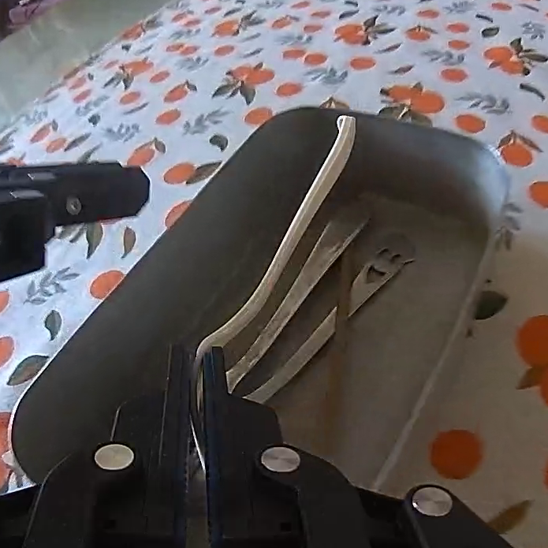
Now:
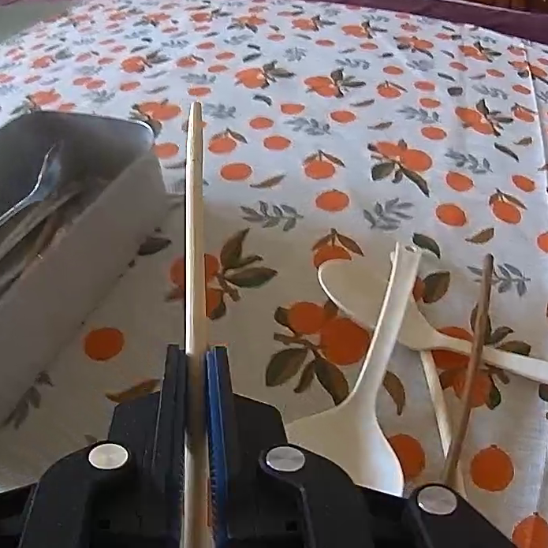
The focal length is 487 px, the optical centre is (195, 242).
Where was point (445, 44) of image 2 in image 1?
out of view
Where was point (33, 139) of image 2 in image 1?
[296, 143]
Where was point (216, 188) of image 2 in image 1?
[531, 218]
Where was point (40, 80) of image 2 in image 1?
[236, 52]
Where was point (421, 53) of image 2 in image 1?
out of view
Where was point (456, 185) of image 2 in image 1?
out of view
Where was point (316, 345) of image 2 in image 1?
out of view
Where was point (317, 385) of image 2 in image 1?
out of view
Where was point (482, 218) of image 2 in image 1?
out of view
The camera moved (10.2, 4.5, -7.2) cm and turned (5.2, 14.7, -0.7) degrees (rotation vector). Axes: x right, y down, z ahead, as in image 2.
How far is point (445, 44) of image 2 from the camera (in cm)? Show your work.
Match in image 1: out of view, so can't triangulate
Depth by eye ~ 47.0 cm
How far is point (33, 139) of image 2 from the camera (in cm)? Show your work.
Match in image 1: (296, 143)
Lens distortion: too large to triangulate
Depth by eye ~ 32.4 cm
